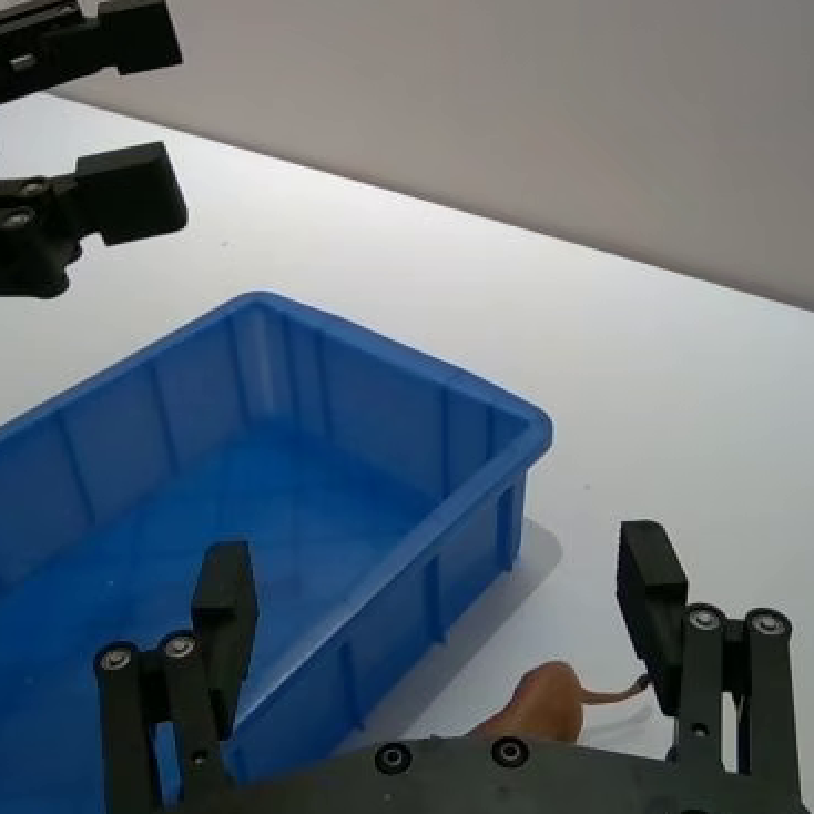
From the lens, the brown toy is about 26.4 cm away.
